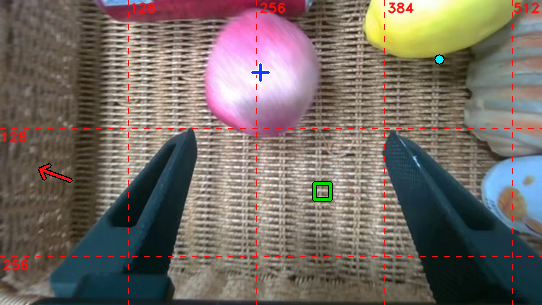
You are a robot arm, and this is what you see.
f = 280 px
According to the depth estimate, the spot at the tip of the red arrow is 0.20 m from the camera.
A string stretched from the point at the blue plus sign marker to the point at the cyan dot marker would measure 0.15 m.
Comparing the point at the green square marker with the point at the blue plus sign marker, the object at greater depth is the point at the green square marker.
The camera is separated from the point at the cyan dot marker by 0.21 m.
